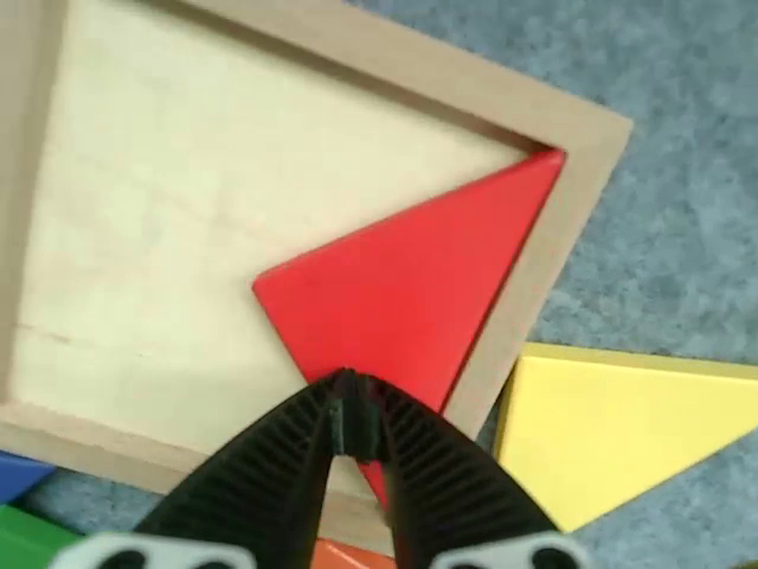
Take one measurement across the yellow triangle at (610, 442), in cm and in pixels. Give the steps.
Physical size ≈ 5.2 cm
Edges: (493, 430), (713, 453)
Size in the image = sqrt((713 - 493)^2 + (453 - 430)^2) = 221 px
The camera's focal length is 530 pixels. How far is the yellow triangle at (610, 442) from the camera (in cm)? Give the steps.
Depth = focal length * physical size / size in the image = 530 * 5.2 / 221 = 12.5 cm
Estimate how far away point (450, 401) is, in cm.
12.5
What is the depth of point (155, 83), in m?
0.107
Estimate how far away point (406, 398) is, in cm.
11.1
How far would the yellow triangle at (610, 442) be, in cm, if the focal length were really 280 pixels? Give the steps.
Depth = focal length * physical size / size in the image = 280 * 5.2 / 221 = 6.6 cm
